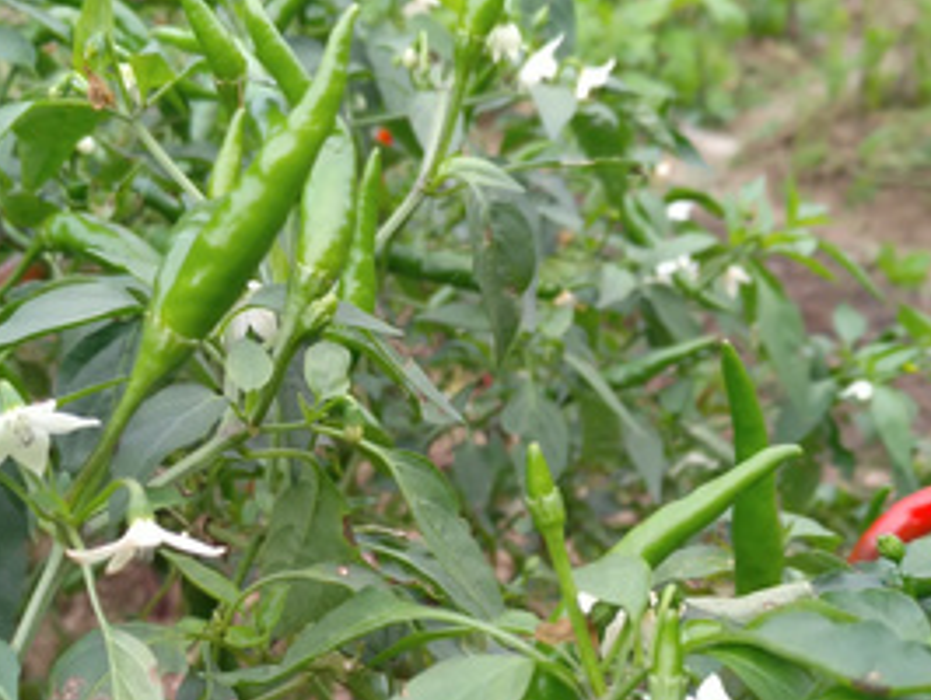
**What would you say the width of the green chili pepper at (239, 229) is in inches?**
0.4 in

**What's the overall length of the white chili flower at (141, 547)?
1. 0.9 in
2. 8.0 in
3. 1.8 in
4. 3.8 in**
1

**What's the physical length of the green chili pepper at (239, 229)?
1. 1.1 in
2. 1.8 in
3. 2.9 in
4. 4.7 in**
3

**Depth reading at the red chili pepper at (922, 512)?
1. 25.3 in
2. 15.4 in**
2

